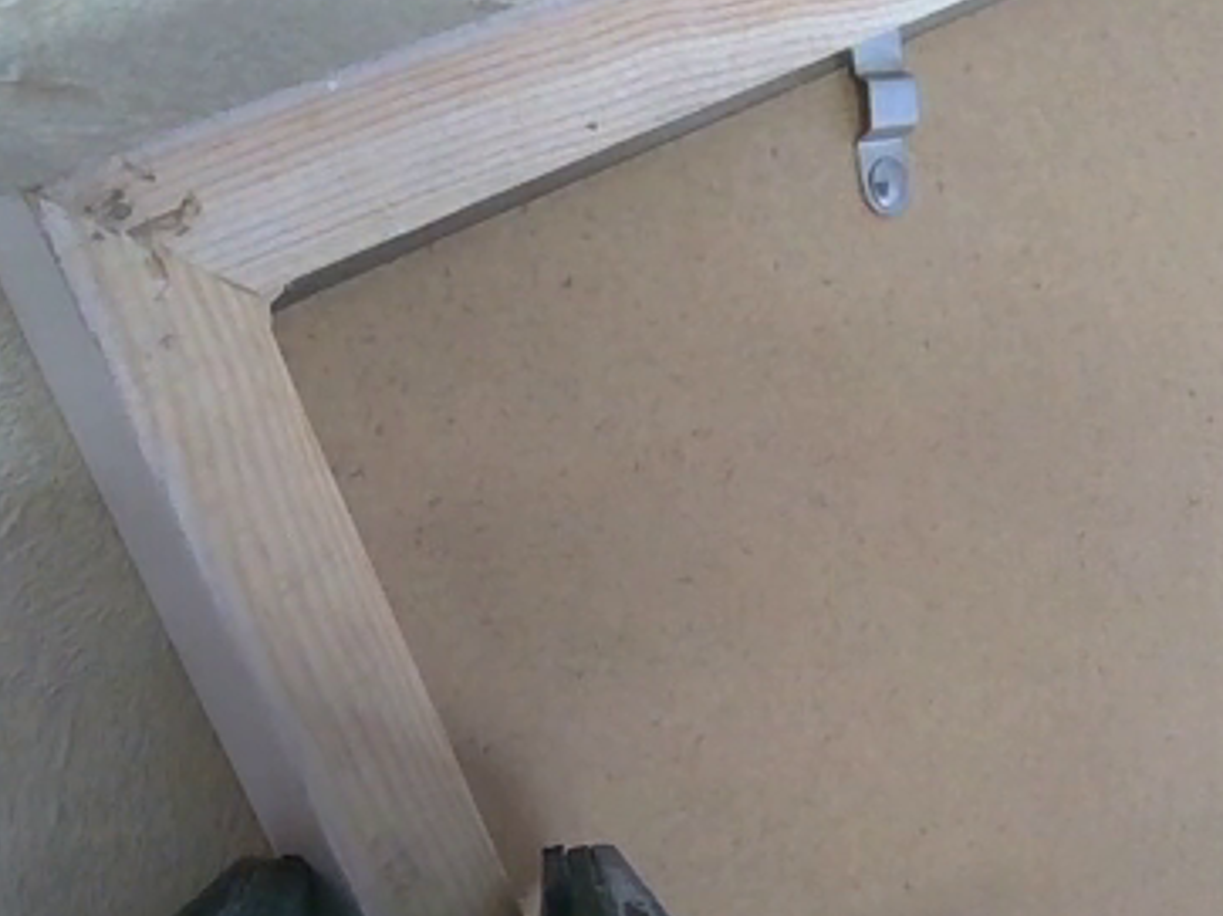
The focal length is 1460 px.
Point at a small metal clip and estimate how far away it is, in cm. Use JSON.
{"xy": [876, 62], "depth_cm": 17.5}
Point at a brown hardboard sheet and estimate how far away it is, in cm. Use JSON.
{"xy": [1174, 572], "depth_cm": 21.9}
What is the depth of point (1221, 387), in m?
0.22
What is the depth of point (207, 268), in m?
0.14
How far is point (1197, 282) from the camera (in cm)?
21.4
